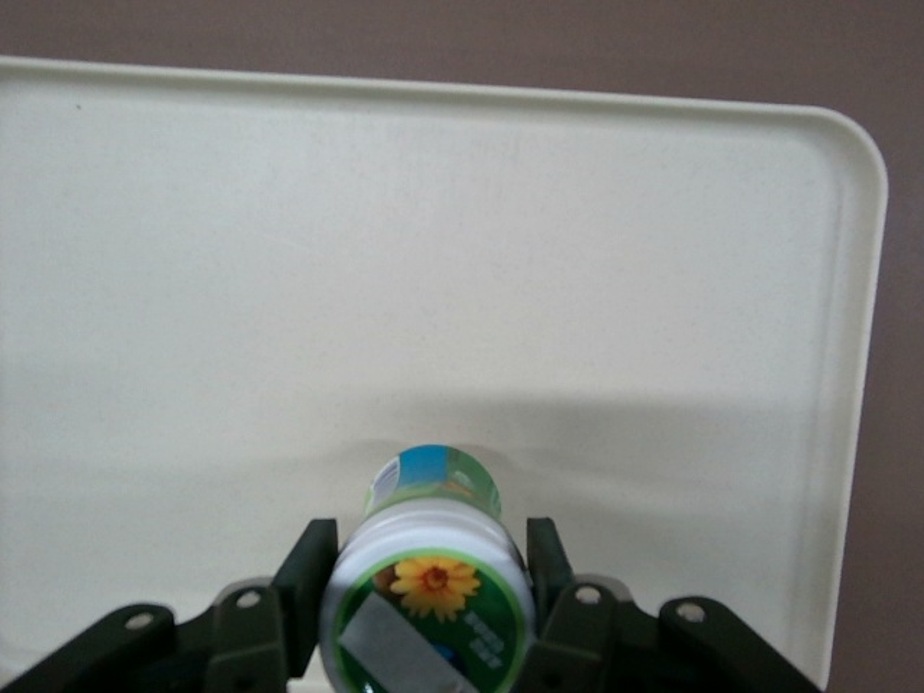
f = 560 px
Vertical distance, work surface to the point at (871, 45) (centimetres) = 0.0
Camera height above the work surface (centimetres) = 24.1
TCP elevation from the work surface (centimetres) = 9.2
